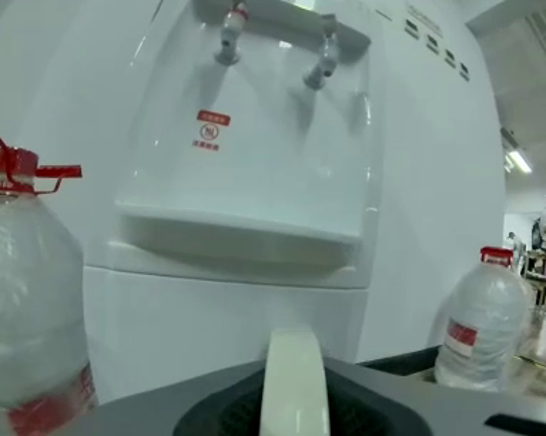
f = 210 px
Tell me the distance between the camera and the point at x=387, y=185. Measure in centimeters.
Answer:
about 56.7 centimetres
Depth to the point at x=391, y=193, please. Measure in centimeters.
Answer:
about 56.9 centimetres
Given 130 centimetres, is the point at x=409, y=89 nearer the camera than that? True or false?
Answer:
true
Figure out the depth difference between the point at x=224, y=107 and the closer point at x=167, y=241
Measure in centimeters.
Answer:
about 6.0 centimetres
